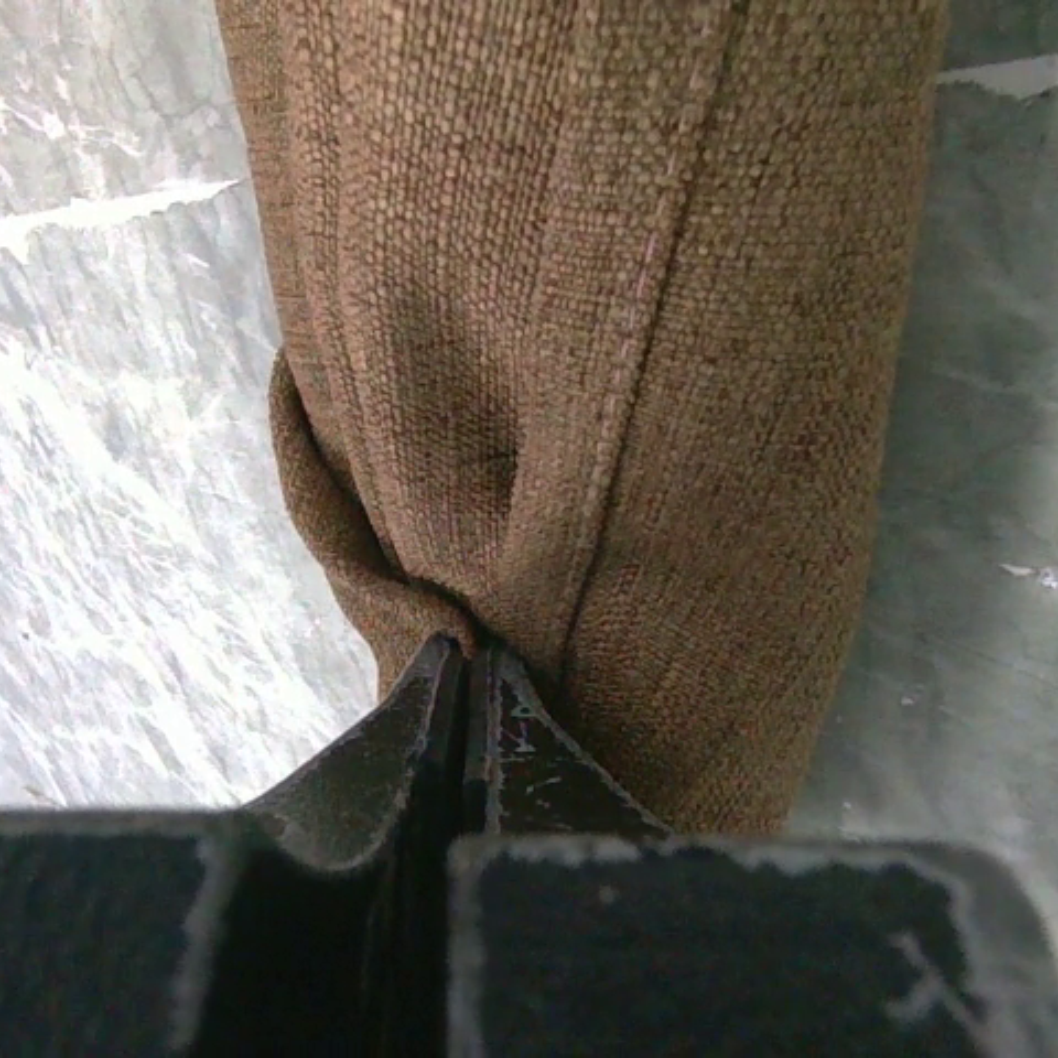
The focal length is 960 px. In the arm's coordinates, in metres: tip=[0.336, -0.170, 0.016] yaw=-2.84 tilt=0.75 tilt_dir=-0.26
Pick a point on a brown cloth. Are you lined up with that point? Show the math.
Brown cloth: at (587, 188)
Going straight down, the gripper lands at: (518, 619)
Offset right in the image ≈ 0.032 m
Offset up in the image ≈ 0.075 m
Image right, in the arm's axes = (cos(yaw), sin(yaw)) = (cos(-2.84), sin(-2.84)) = (-0.955, -0.297)
Image up, in the arm's axes = (-sin(yaw), cos(yaw)) = (0.297, -0.955)
Move = offset right · image right + offset up · image up = 0.032 · (-0.955, -0.297) + 0.075 · (0.297, -0.955) = (-0.008, -0.081) m
New position = tip + move = (0.336, -0.170) + (-0.008, -0.081) = (0.328, -0.251) m
Distance to move = √((-0.008)² + (-0.081)²) = 0.081 m
Lined up (within 0.02 m)? 0.081 ≥ 0.02, so no
